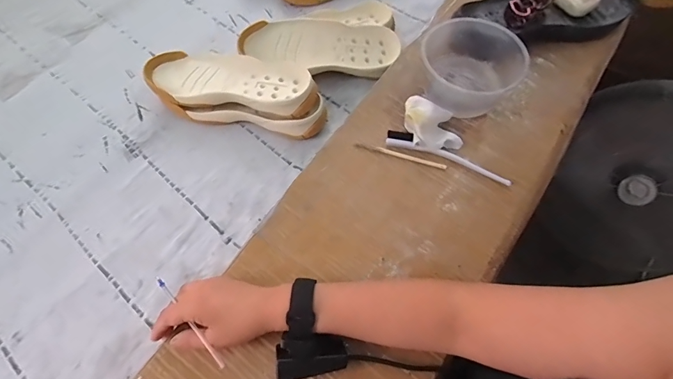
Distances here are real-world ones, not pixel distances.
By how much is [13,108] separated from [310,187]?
48.7 centimetres

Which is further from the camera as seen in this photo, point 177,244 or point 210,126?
point 210,126

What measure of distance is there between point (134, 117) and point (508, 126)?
55.3cm

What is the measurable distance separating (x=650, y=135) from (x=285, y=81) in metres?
0.92

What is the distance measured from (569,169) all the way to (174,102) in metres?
1.02

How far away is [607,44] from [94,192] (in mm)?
816

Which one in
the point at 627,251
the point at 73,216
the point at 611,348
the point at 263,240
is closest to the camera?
the point at 611,348

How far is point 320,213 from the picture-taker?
46.7 centimetres

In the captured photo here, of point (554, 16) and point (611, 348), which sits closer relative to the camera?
point (611, 348)

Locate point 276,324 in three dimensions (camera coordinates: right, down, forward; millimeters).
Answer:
(-60, 135, 374)

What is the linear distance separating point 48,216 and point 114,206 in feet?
0.28

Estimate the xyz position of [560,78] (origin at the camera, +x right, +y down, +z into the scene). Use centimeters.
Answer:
(34.3, -17.0, 57.5)

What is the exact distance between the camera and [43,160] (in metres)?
0.54

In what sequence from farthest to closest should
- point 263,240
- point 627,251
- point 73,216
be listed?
point 627,251, point 73,216, point 263,240

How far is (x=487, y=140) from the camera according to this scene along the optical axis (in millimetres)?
520

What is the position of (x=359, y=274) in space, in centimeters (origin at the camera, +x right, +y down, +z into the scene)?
(2.7, 9.9, 44.0)

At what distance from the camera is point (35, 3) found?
682 millimetres

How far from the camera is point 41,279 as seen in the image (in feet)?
1.53

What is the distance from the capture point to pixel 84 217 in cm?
50.0

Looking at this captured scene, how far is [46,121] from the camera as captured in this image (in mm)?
562

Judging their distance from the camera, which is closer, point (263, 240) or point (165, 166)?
point (263, 240)

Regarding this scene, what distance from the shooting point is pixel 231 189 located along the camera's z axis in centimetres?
52.0

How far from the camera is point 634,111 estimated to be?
885 mm
